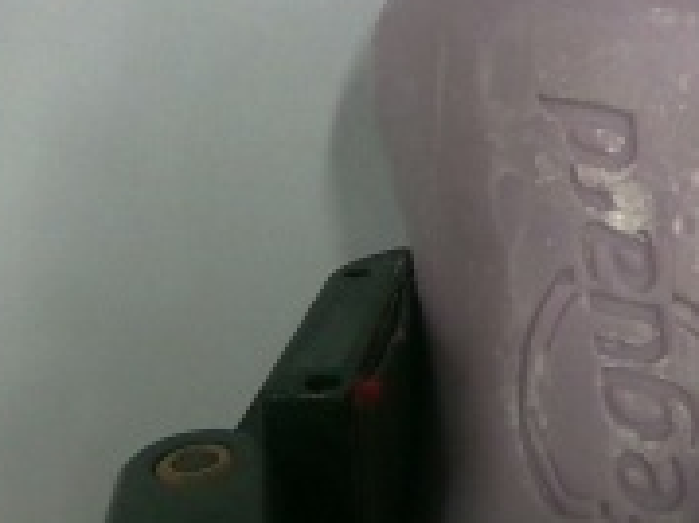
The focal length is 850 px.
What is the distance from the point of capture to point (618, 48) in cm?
7.0

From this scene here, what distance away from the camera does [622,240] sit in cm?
6.8

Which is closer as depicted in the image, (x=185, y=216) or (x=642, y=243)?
(x=642, y=243)

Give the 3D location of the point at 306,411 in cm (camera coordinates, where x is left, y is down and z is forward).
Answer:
(0.3, 1.2, 7.0)

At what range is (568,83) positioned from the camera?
71 mm

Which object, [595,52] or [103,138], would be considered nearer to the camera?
[595,52]

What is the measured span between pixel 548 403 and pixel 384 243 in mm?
45

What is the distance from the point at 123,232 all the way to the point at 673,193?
0.074 meters

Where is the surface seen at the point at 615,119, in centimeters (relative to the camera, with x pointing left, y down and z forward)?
(-2.2, -1.2, 6.9)

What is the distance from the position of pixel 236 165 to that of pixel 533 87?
51 millimetres

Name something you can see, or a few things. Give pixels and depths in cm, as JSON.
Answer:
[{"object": "pale lilac soap bar", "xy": [630, 271], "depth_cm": 6.8}]

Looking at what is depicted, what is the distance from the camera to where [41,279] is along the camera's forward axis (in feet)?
0.391

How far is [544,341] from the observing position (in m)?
0.070

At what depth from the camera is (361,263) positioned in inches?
4.27

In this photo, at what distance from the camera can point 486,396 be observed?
7.2cm

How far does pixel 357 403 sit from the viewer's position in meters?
0.070

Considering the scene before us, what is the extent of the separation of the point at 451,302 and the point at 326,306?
0.014 metres
